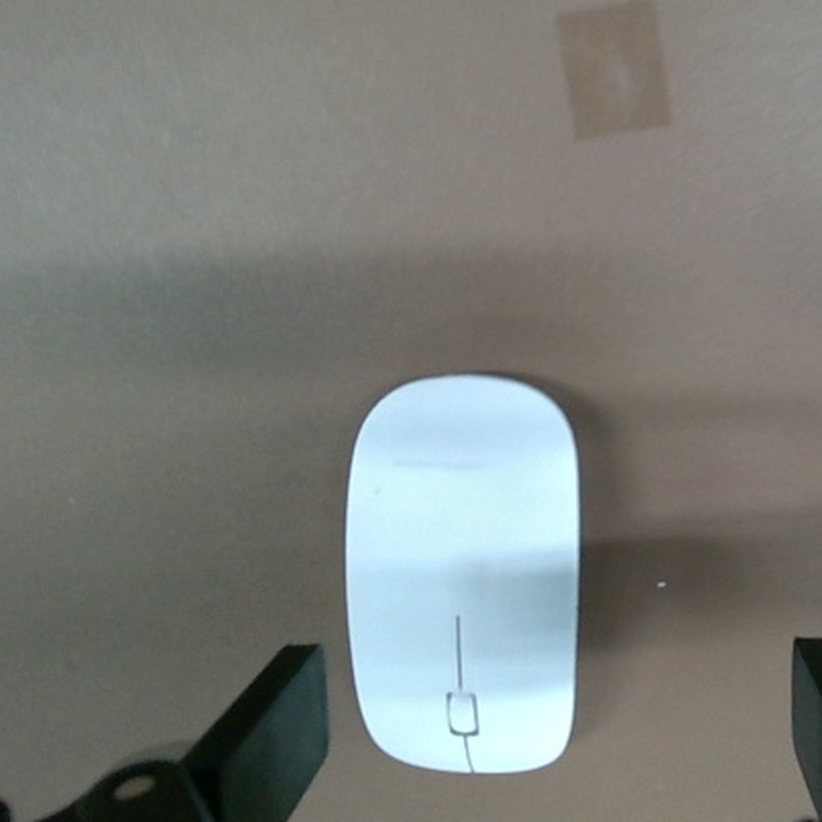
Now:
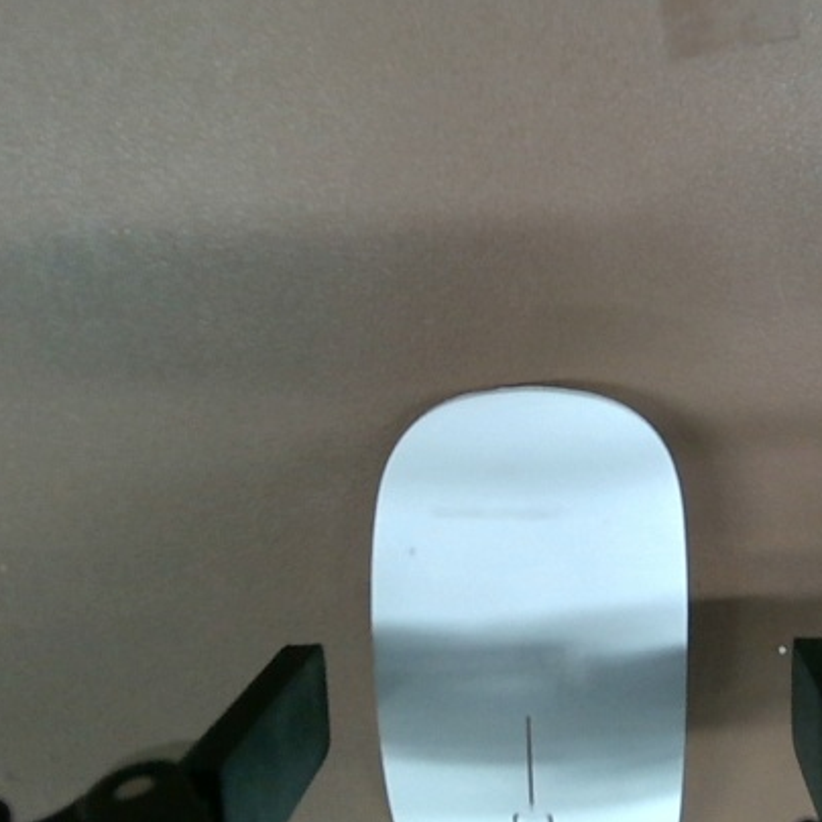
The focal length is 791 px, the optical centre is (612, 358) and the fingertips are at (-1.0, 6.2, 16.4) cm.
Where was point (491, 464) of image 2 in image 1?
[438, 430]
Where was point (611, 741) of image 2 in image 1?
[517, 643]
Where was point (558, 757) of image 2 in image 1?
[480, 650]
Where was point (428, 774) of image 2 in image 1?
[384, 658]
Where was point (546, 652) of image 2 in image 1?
[472, 569]
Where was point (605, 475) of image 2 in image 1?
[522, 441]
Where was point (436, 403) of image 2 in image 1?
[400, 385]
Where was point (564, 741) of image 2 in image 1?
[485, 637]
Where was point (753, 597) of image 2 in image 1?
[637, 542]
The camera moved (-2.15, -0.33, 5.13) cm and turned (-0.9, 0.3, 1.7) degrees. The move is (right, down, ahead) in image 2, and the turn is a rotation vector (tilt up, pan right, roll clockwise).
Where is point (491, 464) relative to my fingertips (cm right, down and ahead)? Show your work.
Match in image 1: (438, 430)
Lens distortion: small
Corrected for the turn = (438, 430) rotated by (0.9, -0.3, -1.7) degrees = (436, 423)
Shift in x = 436 - 491 = -55 px
Pixels from centre = 436 - 612 = -176 px
Depth = (focal length * move right - pixels from centre * move ahead) / shift = (791 * (-2.15) - (-176) * 5.13) / (-55) = (-1700.65 - (-902.88)) / (-55) = -797.77 / (-55) = 14.5 cm
Right of the camera = (x - centre x) * depth / focal length = (491 - 612) * 14.5 / 791 = -2.2 cm
Down from the camera = (y - centre y) * depth / focal length = (464 - 358) * 14.5 / 791 = 1.9 cm
Offset = (right, down, depth) - fingertips = (-2.2, 1.9, 14.5) - (-1.0, 6.2, 16.4) = (-1.2, -4.3, -1.9) cm
Between the fingers? no
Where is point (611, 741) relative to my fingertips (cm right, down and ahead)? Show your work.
Match in image 1: (517, 643)
Lens distortion: small
Corrected for the turn = (517, 643) rotated by (0.9, -0.3, -1.7) degrees = (522, 632)
Shift in y = 632 - 741 = -109 px
Pixels from centre = 632 - 358 = 274 px
Depth = (focal length * move down - pixels from centre * move ahead) / shift = (791 * (-0.33) - 274 * 5.13) / (-109) = (-261.03 - 1405.62) / (-109) = -1666.65 / (-109) = 15.3 cm
Right of the camera = (x - centre x) * depth / focal length = (611 - 612) * 15.3 / 791 = 0.0 cm
Down from the camera = (y - centre y) * depth / focal length = (741 - 358) * 15.3 / 791 = 7.4 cm
Offset = (right, down, depth) - fingertips = (0.0, 7.4, 15.3) - (-1.0, 6.2, 16.4) = (1.0, 1.2, -1.1) cm
Between the fingers? maybe
